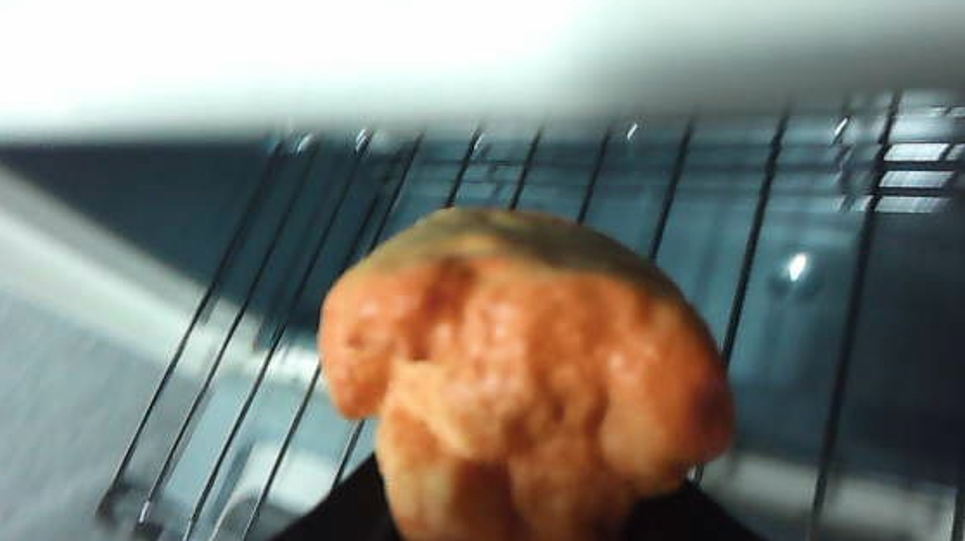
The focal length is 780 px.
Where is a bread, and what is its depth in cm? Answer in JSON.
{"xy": [521, 370], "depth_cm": 7.8}
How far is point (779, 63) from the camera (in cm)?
7.1
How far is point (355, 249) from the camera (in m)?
0.322
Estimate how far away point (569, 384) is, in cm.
7.9
